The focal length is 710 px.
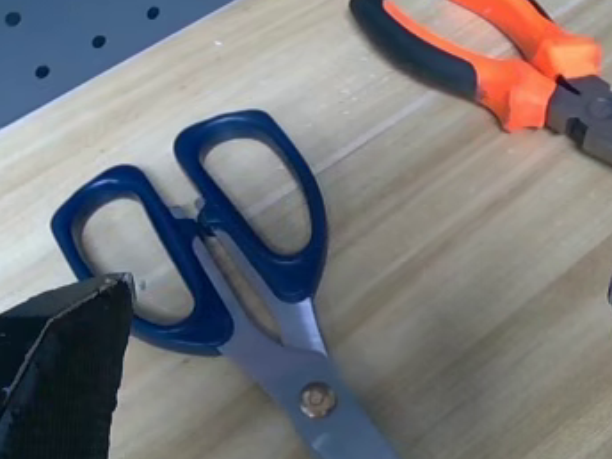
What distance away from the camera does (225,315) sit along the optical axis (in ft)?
0.675

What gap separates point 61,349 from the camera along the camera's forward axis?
7.7 cm

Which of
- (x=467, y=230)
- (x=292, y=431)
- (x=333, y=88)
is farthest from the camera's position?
(x=333, y=88)

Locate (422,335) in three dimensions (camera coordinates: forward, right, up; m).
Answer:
(0.203, 0.034, -0.031)

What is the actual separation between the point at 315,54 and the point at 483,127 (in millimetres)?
75

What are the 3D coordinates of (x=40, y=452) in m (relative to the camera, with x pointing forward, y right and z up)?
(0.070, -0.027, -0.022)

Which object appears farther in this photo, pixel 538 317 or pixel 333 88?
pixel 333 88

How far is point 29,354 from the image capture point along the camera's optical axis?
0.233 ft

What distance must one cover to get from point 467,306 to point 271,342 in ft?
0.192

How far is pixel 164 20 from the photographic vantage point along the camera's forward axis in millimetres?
279

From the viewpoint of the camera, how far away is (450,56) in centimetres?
24.4

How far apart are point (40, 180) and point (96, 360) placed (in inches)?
7.18

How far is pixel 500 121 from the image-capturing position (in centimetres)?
24.5

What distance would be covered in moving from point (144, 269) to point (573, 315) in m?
0.131

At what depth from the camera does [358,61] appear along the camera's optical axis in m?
0.272

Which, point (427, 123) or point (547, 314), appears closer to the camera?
point (547, 314)

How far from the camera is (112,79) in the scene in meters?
0.276

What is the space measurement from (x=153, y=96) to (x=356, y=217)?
97 mm

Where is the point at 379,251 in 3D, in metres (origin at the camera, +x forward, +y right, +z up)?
(0.222, 0.023, -0.007)

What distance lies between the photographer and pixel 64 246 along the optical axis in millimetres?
222

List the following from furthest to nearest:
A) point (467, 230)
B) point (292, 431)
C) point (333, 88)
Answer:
point (333, 88) → point (467, 230) → point (292, 431)

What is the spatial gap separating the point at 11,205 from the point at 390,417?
152 millimetres

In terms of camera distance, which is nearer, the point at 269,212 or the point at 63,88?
the point at 269,212
